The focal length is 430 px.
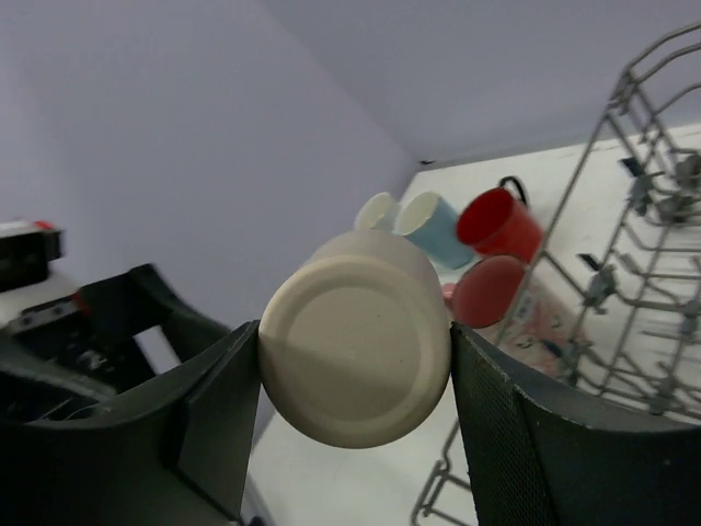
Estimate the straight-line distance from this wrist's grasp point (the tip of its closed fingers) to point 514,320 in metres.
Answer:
0.282

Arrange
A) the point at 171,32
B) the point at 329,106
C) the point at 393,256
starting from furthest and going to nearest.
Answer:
the point at 329,106, the point at 171,32, the point at 393,256

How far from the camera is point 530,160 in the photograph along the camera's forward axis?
2.224 feet

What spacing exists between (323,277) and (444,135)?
787mm

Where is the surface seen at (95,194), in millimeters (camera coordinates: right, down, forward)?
(-435, -124, 704)

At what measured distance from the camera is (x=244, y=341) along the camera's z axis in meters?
0.122

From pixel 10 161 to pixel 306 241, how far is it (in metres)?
0.497

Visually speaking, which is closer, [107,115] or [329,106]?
[107,115]

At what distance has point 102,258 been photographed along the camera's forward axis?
0.718m

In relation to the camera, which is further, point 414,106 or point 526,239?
point 414,106

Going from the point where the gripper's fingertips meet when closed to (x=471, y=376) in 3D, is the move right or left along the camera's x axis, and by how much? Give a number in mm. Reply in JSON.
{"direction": "right", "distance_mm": 31}

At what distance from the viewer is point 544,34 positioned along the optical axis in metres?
0.527

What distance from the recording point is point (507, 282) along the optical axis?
0.411 m

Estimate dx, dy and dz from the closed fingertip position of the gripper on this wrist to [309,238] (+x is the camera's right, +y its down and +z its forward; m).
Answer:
(-0.101, -0.082, 0.740)

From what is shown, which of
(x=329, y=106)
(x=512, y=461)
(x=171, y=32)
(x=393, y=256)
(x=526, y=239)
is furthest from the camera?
(x=329, y=106)

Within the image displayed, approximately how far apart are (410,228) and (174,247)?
0.426 metres

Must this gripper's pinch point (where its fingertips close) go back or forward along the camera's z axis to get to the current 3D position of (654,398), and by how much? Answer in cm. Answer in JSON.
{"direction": "forward", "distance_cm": 18.0}

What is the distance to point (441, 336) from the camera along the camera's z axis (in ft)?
0.413

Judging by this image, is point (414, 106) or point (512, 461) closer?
point (512, 461)

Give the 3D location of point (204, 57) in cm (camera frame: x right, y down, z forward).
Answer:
(-27.7, -37.9, 76.2)

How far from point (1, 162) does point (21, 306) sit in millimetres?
521

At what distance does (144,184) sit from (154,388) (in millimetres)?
749

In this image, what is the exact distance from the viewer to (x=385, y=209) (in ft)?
2.336

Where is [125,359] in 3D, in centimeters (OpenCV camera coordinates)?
(-16.6, 6.4, 30.3)

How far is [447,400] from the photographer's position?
0.537 metres

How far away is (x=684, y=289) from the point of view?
0.393m

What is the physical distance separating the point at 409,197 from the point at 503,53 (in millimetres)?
372
